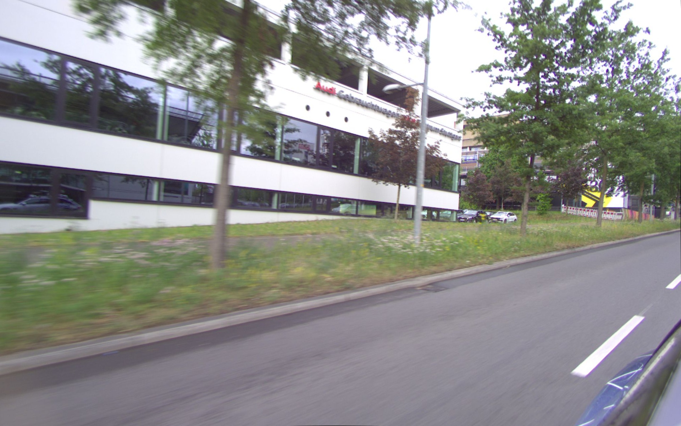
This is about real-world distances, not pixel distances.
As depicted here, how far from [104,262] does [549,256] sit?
12274mm

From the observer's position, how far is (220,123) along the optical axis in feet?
19.2

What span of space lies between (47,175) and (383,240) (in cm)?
1246

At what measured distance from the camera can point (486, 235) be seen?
481 inches

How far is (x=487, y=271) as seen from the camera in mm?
8645

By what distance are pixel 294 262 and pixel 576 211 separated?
51.5m

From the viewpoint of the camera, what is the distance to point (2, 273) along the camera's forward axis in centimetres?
471

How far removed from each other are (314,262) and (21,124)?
12.3 metres

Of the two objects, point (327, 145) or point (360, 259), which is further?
point (327, 145)

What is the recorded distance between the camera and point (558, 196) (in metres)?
51.5

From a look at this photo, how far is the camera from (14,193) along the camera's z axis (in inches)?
1122

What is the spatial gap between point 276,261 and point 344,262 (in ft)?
4.86

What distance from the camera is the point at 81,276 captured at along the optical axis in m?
4.95

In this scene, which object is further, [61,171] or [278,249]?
[61,171]

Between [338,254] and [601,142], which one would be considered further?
[601,142]

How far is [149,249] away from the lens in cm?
644

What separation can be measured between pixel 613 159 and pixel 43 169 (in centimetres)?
2776

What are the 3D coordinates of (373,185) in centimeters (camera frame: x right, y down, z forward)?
(253, -154, 2385)

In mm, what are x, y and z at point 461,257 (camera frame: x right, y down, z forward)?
(3299, 1241, 9280)

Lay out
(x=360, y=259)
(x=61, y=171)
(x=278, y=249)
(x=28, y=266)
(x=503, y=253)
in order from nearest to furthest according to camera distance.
(x=28, y=266)
(x=360, y=259)
(x=278, y=249)
(x=503, y=253)
(x=61, y=171)

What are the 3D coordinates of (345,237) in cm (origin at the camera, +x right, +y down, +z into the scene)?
(26, 75, 962)

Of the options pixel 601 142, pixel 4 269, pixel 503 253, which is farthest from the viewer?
pixel 601 142

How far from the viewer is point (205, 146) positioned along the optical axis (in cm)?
1639
